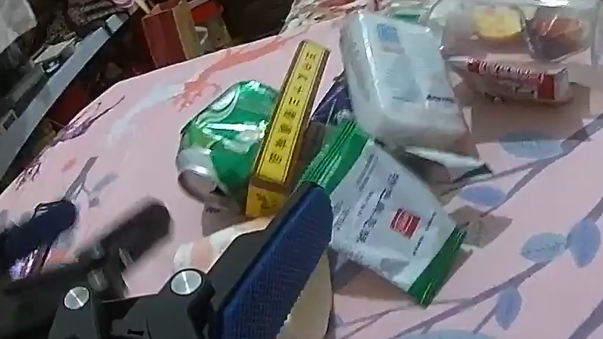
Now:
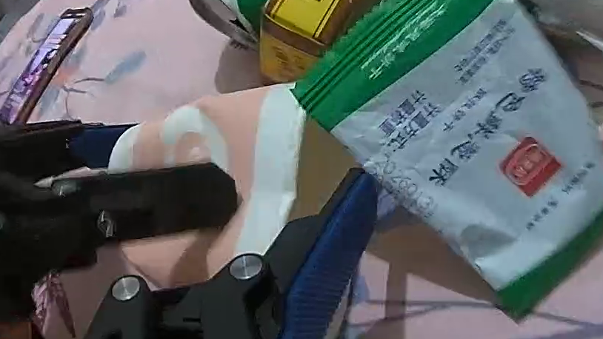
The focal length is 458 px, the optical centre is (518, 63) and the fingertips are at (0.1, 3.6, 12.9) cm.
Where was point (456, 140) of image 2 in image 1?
[364, 219]
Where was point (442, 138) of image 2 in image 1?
[357, 219]
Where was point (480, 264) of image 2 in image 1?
[394, 279]
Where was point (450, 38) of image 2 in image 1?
[348, 170]
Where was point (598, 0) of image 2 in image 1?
[428, 132]
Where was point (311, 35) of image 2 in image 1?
[280, 181]
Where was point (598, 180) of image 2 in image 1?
[442, 221]
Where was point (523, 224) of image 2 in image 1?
[411, 253]
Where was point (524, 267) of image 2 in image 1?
[416, 275]
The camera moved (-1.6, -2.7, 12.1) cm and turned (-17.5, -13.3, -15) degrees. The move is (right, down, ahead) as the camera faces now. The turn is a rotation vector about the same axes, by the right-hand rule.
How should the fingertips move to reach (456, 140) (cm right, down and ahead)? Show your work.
Same point in image 1: (364, 219)
Lens distortion: too large to triangulate
Estimated depth ≈ 11.5 cm
Right of the camera = (x - centre x) × depth / focal length = (456 - 518) × 11.5 / 458 = -1.6 cm
Down from the camera = (y - centre y) × depth / focal length = (140 - 63) × 11.5 / 458 = 1.9 cm
From the fingertips = (right, down, depth) - fingertips = (-1.6, 1.9, 11.5) - (0.1, 3.6, 12.9) = (-1.7, -1.7, -1.4) cm
Between the fingers? no
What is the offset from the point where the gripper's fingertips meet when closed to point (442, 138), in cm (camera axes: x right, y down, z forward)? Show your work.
Same point in image 1: (357, 219)
Lens distortion: too large to triangulate
Estimated depth ≈ 11.5 cm
Right of the camera = (x - centre x) × depth / focal length = (442 - 518) × 11.5 / 458 = -1.9 cm
Down from the camera = (y - centre y) × depth / focal length = (138 - 63) × 11.5 / 458 = 1.9 cm
From the fingertips = (right, down, depth) - fingertips = (-1.9, 1.9, 11.5) - (0.1, 3.6, 12.9) = (-2.0, -1.7, -1.4) cm
Between the fingers? no
